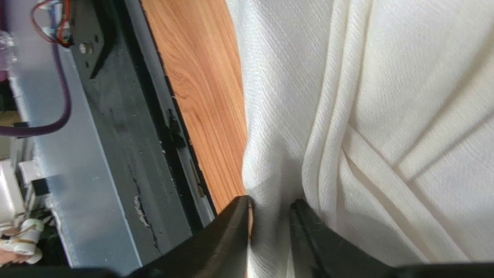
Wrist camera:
| the cloth at pixel (437, 75) depth value | 99 millimetres |
| required lateral move for the cloth at pixel (437, 75) | right |
